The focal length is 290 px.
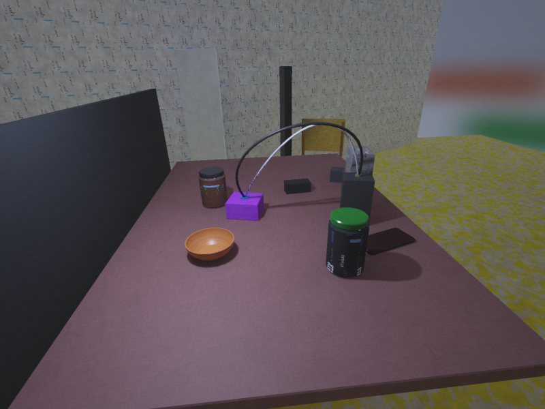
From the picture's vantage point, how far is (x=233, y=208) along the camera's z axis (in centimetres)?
85.7

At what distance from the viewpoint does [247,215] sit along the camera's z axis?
0.858m

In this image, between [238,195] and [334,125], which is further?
[238,195]

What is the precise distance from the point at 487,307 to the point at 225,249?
53.4 cm

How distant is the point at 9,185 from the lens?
47.3 cm

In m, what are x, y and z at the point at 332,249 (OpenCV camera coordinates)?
(0.127, 0.094, 0.607)

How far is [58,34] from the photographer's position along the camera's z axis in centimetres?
217.0

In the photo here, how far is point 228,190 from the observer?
1.081 m

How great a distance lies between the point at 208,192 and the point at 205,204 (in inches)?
1.96

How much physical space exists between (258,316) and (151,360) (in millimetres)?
187

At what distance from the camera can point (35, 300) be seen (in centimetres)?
51.1

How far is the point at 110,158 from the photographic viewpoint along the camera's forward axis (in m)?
0.827

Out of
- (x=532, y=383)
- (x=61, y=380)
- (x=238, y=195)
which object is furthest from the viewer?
(x=532, y=383)

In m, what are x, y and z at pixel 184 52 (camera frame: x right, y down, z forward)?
(-0.728, -1.256, 2.372)

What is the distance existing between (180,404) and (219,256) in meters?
0.314

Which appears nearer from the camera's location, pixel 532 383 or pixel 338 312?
pixel 338 312

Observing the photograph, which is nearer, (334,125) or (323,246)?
(334,125)

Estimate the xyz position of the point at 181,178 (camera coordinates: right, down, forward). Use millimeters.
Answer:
(-384, -111, 1215)

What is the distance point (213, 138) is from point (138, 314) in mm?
2323

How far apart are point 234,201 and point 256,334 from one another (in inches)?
17.37

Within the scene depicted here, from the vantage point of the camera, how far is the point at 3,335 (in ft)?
1.456

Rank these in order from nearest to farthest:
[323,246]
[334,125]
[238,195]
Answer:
[334,125] → [323,246] → [238,195]

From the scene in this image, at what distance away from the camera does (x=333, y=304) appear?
1.818 ft
